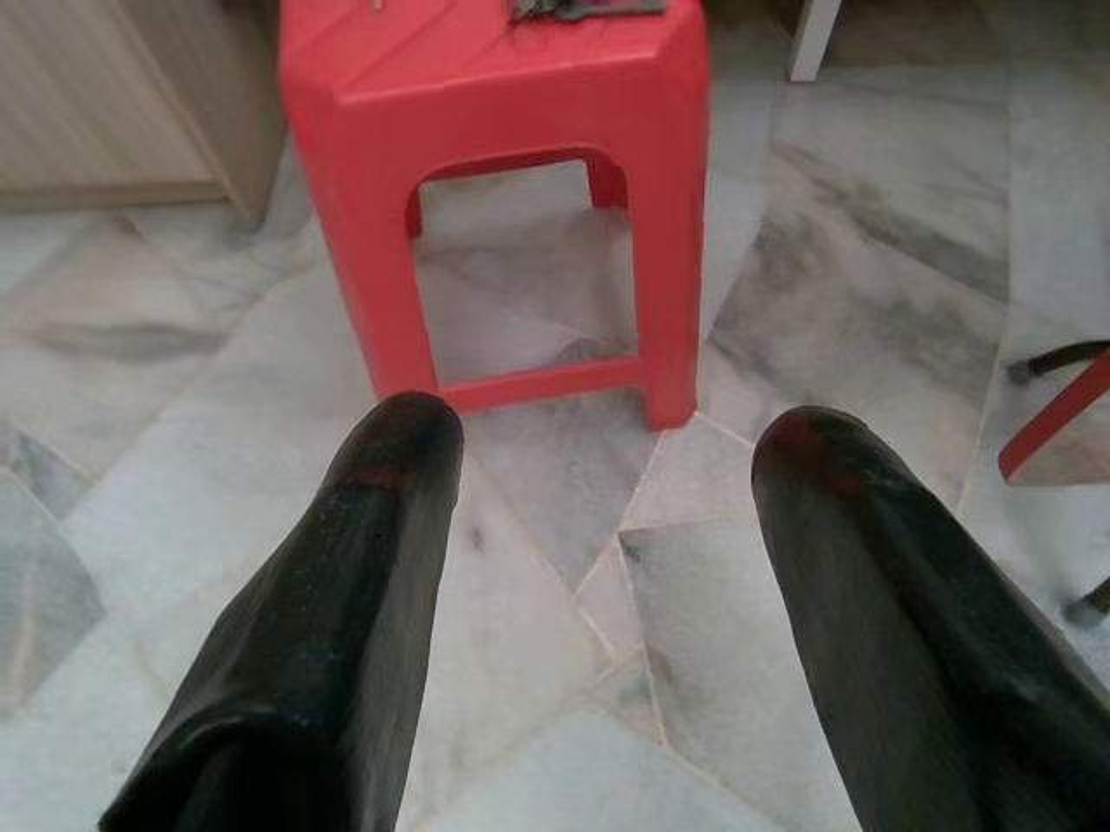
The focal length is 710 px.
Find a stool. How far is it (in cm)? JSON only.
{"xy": [503, 89], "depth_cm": 41.4}
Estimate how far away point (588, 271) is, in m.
0.900
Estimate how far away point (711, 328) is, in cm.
86.2
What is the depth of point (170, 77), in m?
0.764
